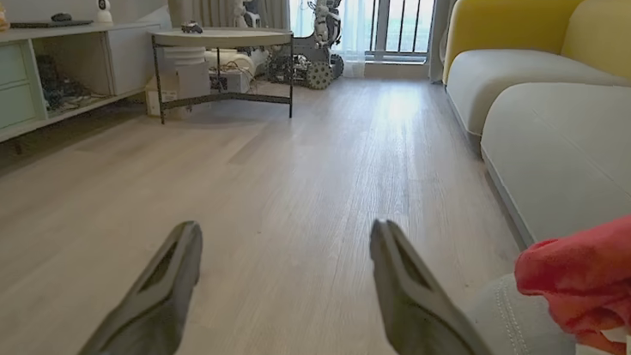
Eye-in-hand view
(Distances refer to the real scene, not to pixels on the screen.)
Operator: How far is pixel (245, 33) located from pixel (470, 72)?
Robot: 124 centimeters
Operator: Distance of pixel (249, 251) from camera < 300 centimeters?
Robot: Yes
Operator: Quick check: how far is pixel (257, 289) from pixel (391, 123)?
Robot: 158 centimeters
Operator: What's the range from the camera to pixel (391, 123)?
Robot: 237 centimeters
